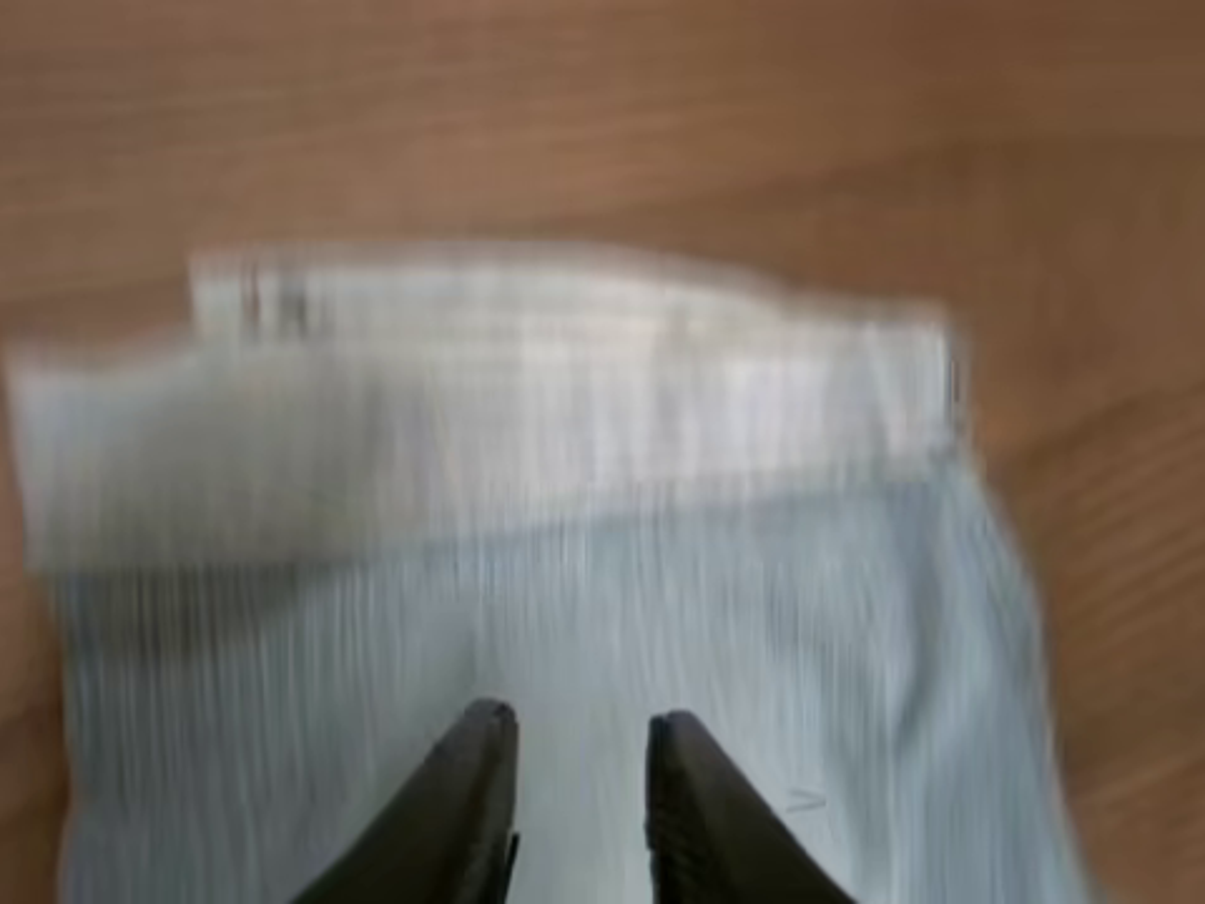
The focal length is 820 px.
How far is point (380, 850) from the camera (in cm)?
6.1
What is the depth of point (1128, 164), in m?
0.289
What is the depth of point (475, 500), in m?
0.209
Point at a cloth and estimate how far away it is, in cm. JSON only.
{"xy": [561, 480], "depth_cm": 21.6}
